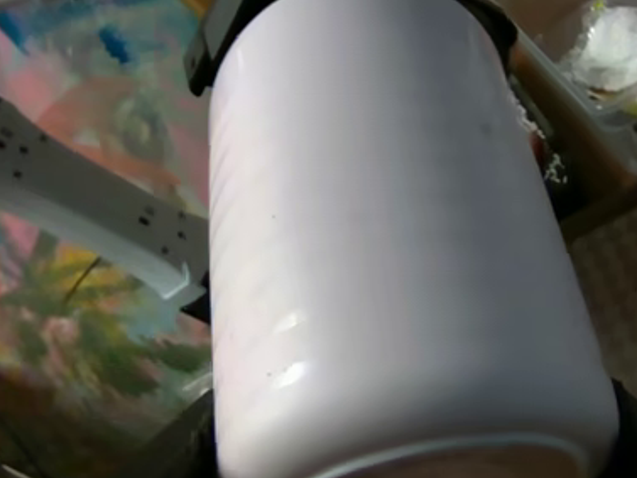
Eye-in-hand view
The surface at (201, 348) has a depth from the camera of 154 cm.
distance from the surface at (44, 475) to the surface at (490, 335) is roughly 172 cm
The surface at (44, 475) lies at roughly 151 cm from the camera.
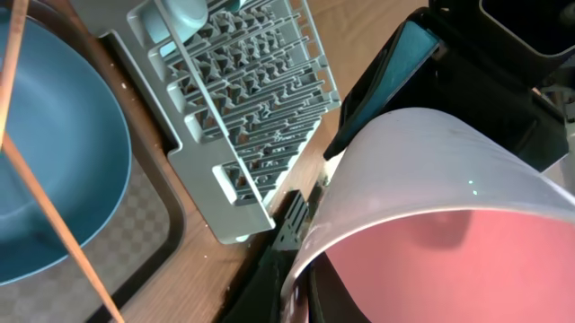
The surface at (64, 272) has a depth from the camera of 26 cm.
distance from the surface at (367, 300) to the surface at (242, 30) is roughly 54 cm
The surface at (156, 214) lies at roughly 35 cm from the camera.
